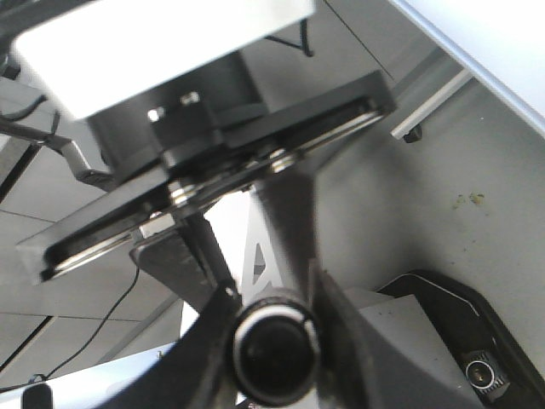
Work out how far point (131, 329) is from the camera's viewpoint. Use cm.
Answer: 156.2 cm
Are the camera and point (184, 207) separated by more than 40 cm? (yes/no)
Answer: no
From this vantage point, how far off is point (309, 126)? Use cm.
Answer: 17.1 cm
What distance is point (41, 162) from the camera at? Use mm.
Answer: 866 mm
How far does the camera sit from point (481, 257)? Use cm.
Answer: 97.3 cm
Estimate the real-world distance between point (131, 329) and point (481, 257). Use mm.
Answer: 1211 mm
